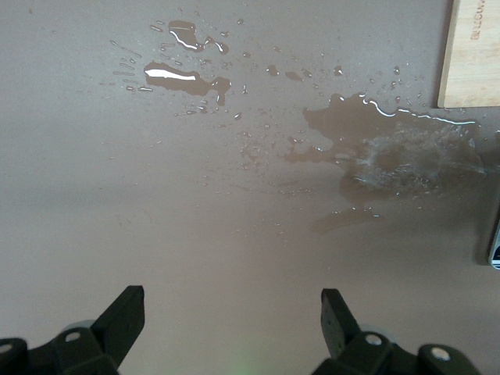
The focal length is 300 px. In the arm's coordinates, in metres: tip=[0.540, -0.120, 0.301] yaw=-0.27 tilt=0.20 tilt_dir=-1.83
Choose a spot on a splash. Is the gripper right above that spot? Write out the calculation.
Splash: at (406, 161)
Spot straight below the gripper: (244, 175)
Error right in the image ≈ 0.245 m
Error up in the image ≈ 0.016 m
Image right, in the arm's axes = (cos(yaw), sin(yaw)) = (cos(-0.27), sin(-0.27)) = (0.964, -0.267)
Image up, in the arm's axes = (-sin(yaw), cos(yaw)) = (0.267, 0.964)
Move = error right × image right + error up × image up = 0.245 × (0.964, -0.267) + 0.016 × (0.267, 0.964) = (0.240, -0.050) m
Target = tip + move = (0.540, -0.120) + (0.240, -0.050) = (0.780, -0.170) m
Length of the move = √(0.240² + (-0.050)²) = 0.245 m
Lined up (within 0.02 m)? 0.245 ≥ 0.02, so no
